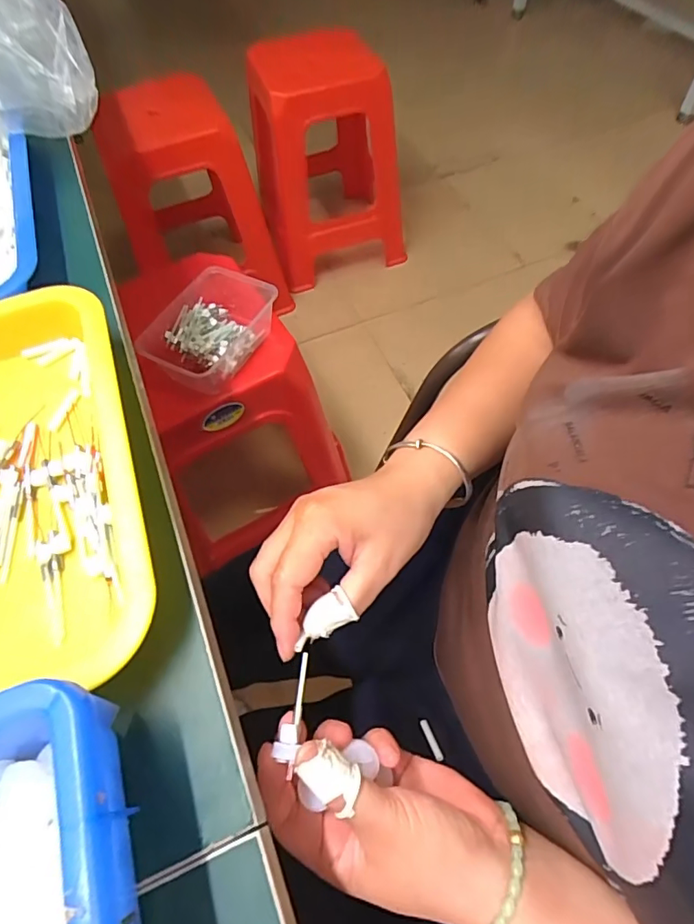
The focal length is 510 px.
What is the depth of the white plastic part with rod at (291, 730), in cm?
26.8
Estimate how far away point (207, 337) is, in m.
0.636
